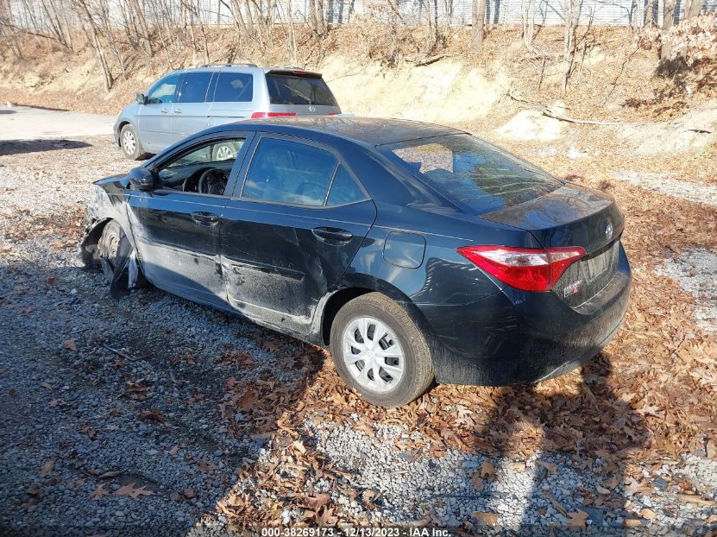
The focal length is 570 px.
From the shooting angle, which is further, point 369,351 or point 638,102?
point 638,102

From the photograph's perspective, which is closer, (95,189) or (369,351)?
(369,351)

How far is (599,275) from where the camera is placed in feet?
11.6

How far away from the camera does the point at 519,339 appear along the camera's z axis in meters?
3.11

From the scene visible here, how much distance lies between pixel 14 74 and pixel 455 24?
29760 mm

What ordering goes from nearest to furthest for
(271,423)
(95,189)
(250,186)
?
(271,423), (250,186), (95,189)

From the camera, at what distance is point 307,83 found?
1052 centimetres

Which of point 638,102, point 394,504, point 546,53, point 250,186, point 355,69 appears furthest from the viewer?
point 355,69

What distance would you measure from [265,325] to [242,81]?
7361 mm

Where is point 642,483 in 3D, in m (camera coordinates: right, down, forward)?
(1.49, 1.13, 3.01)

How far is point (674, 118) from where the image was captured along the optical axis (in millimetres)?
12955

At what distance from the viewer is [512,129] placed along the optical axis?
15877mm

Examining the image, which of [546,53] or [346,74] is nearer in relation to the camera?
[546,53]

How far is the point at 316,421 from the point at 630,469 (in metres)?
1.81

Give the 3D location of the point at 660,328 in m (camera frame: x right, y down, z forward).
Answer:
(2.41, 0.48, 4.57)

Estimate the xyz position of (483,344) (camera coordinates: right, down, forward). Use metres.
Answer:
(0.69, 0.41, 3.15)

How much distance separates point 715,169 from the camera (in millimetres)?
10375

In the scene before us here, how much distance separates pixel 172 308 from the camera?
5.20 meters

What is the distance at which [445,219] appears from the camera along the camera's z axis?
324cm

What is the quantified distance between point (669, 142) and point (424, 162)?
35.1 feet

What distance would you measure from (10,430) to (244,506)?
163 cm

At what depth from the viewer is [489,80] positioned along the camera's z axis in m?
19.1

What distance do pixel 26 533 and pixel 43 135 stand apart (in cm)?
1655
